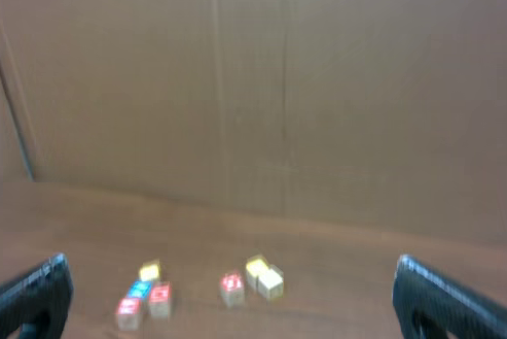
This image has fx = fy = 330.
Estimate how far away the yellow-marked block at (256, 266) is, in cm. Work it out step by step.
Physical size ≈ 5.0 cm
Edge pixels: (248, 282), (262, 256)
Size in the image = sqrt((262 - 248)^2 + (282 - 256)^2) = 30 px
Distance = focal length * physical size / size in the image = 330 * 5.0 / 30 = 55.0 cm
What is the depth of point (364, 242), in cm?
65.0
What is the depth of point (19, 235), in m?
0.763
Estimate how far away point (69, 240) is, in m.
0.730
